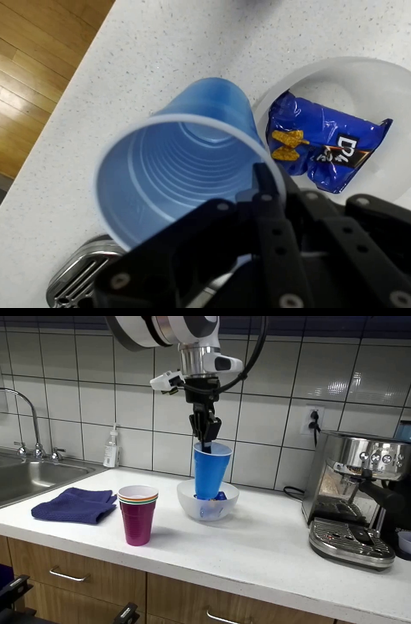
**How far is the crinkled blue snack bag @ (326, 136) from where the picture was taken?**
35.4 cm

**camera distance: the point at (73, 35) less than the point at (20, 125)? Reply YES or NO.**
YES

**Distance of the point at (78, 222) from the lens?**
47.8 cm

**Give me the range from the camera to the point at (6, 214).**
46.6 cm

